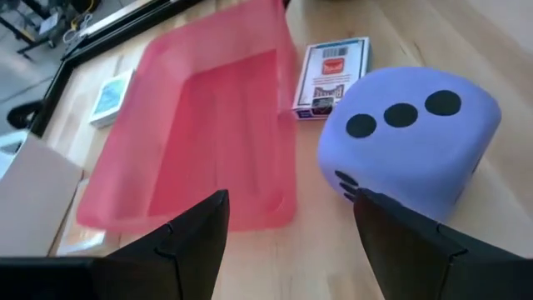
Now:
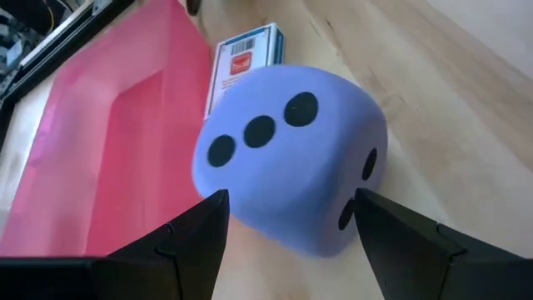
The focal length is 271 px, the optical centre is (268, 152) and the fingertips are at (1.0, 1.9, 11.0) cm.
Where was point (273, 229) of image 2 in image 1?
[403, 193]
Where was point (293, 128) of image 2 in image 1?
[436, 116]
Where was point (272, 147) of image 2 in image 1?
[415, 129]
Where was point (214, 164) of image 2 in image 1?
[354, 135]
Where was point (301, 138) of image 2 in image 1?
[445, 125]
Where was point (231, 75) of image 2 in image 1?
[323, 75]
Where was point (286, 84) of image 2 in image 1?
[425, 82]
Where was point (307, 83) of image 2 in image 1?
[446, 82]
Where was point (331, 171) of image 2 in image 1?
[472, 155]
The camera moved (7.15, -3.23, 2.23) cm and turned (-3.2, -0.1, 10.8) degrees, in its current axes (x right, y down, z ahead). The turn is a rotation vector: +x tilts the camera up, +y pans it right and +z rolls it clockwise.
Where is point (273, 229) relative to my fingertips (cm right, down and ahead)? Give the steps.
Match in image 1: (403, 193)
Lens distortion: small
With the camera's turn undone = (403, 193) rotated by (3.2, 0.1, -10.8) degrees = (407, 152)
Disparity in x = 407 - 273 = 134 px
Pixels from centre = 407 - 268 = 139 px
Depth = (focal length · move right - pixels from centre · move ahead) / disparity = (271 · 7.15 - 139 · 2.23) / 134 = (1937.65 - 309.97) / 134 = 1627.68 / 134 = 12.1 cm
Right of the camera = (x - centre x) · depth / focal length = (273 - 268) · 12.1 / 271 = 0.2 cm
Down from the camera = (y - centre y) · depth / focal length = (229 - 152) · 12.1 / 271 = 3.4 cm
From the fingertips = (right, down, depth) - fingertips = (0.2, 3.4, 12.1) - (1.0, 1.9, 11.0) = (-0.8, 1.5, 1.1) cm
Would the fingertips close on that exact spot? no
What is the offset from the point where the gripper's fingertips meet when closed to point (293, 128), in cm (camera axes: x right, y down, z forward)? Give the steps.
Match in image 1: (436, 116)
Lens distortion: small
With the camera's turn undone = (436, 116) rotated by (3.2, 0.1, -10.8) degrees = (427, 69)
Disparity in x = 427 - 293 = 134 px
Pixels from centre = 427 - 268 = 159 px
Depth = (focal length · move right - pixels from centre · move ahead) / disparity = (271 · 7.15 - 159 · 2.23) / 134 = (1937.65 - 354.57) / 134 = 1583.08 / 134 = 11.8 cm
Right of the camera = (x - centre x) · depth / focal length = (293 - 268) · 11.8 / 271 = 1.1 cm
Down from the camera = (y - centre y) · depth / focal length = (128 - 152) · 11.8 / 271 = -1.0 cm
From the fingertips = (right, down, depth) - fingertips = (1.1, -1.0, 11.8) - (1.0, 1.9, 11.0) = (0.1, -2.9, 0.8) cm
Would the fingertips close on that exact spot? no
